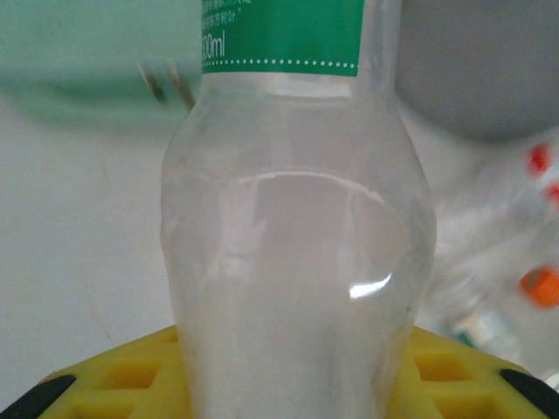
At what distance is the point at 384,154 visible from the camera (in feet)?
1.05

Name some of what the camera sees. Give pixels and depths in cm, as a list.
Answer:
- green label (293, 35): 7.6 cm

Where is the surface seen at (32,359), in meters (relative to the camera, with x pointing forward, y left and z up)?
(0.281, 0.204, -0.124)

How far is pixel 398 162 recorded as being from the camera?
0.32 m

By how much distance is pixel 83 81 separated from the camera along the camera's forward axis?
24.9 centimetres

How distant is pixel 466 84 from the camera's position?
0.26 m

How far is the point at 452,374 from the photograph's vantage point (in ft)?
0.21

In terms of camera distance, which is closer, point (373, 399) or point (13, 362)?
point (373, 399)

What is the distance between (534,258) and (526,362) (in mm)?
89

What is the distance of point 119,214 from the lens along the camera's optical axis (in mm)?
308

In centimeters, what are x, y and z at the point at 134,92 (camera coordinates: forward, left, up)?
(26.0, 11.1, 8.9)

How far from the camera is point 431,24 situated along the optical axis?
10.63 inches

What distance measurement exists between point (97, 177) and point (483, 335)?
1.210 ft

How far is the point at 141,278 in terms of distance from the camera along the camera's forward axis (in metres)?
0.30

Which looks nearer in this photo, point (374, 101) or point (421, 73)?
point (421, 73)

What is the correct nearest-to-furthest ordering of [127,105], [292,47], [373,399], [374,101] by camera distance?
[373,399] < [292,47] < [127,105] < [374,101]

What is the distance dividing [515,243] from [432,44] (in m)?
0.19

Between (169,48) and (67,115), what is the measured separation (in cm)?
12.4
